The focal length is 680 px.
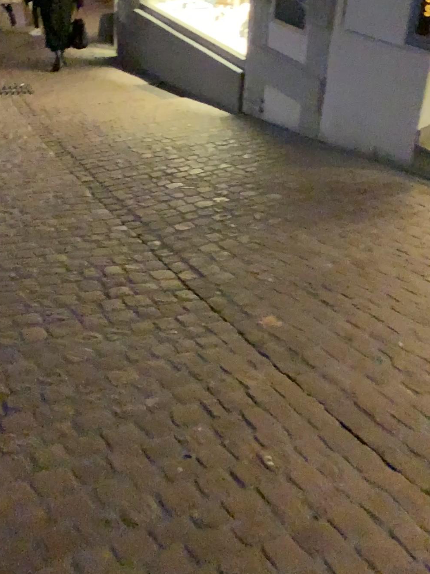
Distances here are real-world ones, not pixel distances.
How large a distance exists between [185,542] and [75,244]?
6.48 ft

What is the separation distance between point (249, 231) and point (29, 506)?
2063 millimetres

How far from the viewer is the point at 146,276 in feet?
9.92

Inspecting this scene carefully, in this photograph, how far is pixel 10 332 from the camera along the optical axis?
8.28 ft

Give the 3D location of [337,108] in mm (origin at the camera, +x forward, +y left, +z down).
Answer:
(4619, -823, -1199)

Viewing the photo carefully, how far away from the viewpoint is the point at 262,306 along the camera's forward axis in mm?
2789

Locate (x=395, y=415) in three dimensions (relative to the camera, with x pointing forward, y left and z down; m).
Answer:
(2.14, -0.57, 0.41)

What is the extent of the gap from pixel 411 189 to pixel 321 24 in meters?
1.45

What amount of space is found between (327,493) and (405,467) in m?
0.27

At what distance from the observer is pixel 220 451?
195 centimetres

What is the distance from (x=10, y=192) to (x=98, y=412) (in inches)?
88.0

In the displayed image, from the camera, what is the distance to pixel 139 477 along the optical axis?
1.84 metres

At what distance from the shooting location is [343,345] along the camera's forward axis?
8.26 ft

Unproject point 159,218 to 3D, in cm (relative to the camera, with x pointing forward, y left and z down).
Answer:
(368, 30, -36)

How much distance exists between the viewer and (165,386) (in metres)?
2.24

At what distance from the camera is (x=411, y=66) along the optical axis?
4.02 meters

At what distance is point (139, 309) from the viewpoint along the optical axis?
2.74 meters

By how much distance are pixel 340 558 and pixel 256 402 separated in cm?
66
